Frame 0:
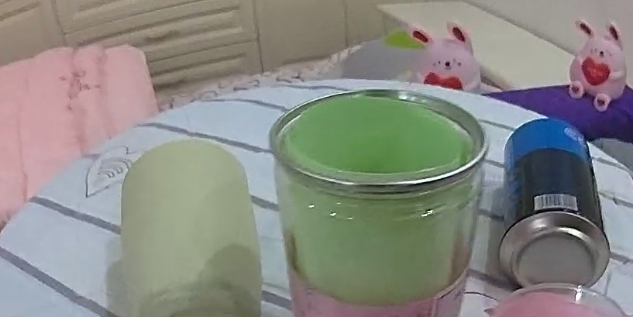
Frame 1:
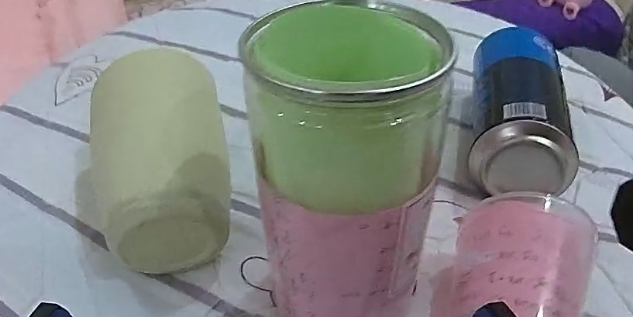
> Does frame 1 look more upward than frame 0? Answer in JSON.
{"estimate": "no"}
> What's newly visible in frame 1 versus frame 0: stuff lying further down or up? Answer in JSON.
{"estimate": "down"}
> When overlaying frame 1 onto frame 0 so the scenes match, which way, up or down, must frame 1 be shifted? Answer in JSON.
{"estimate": "down"}
